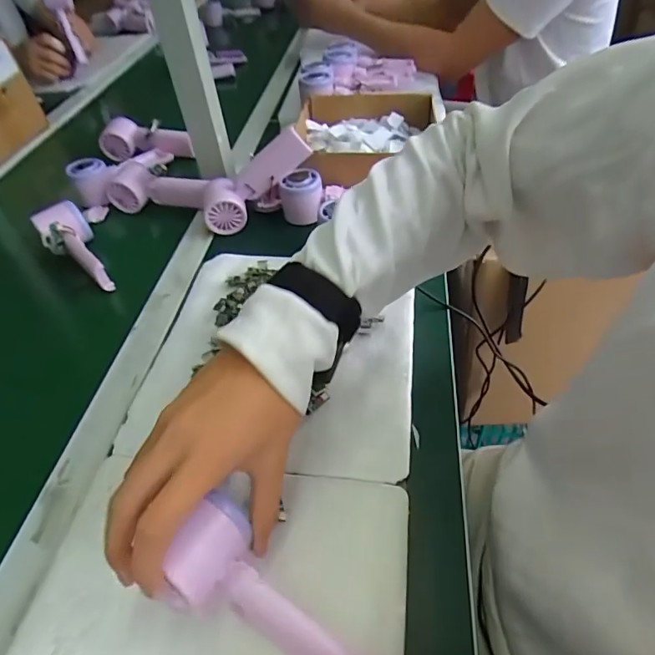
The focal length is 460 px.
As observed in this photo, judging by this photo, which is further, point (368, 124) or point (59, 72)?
point (59, 72)

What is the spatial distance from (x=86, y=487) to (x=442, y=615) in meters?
0.43

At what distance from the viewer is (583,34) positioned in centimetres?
83.2

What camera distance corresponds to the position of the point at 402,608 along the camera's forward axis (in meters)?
0.30

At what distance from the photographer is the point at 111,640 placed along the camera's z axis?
29.6 cm

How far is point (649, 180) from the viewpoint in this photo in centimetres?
23.4

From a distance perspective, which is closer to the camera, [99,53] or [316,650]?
[316,650]

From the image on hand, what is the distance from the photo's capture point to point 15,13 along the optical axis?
1146 mm

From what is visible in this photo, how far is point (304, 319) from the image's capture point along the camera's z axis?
11.54 inches

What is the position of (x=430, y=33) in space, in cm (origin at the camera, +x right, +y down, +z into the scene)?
(19.9, -56.8, 89.7)

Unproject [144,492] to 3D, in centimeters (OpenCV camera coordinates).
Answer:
(-9.8, 8.8, 24.8)

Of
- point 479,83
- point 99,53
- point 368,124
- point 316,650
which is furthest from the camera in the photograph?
point 99,53

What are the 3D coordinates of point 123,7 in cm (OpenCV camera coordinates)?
(-53.0, -82.9, 120.6)

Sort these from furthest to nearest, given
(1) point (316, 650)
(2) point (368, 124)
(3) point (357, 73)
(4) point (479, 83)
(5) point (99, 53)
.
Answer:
(5) point (99, 53), (4) point (479, 83), (3) point (357, 73), (2) point (368, 124), (1) point (316, 650)

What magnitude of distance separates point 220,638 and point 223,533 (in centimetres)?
7.2

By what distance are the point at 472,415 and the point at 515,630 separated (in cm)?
40.6

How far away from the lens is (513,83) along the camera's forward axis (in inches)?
37.66

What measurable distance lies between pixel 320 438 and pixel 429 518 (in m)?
0.27

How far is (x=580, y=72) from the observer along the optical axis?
27.3 cm

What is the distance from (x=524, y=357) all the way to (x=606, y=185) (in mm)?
389

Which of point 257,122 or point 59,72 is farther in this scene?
point 59,72

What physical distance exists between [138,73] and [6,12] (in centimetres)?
42.2

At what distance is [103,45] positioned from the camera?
1015mm
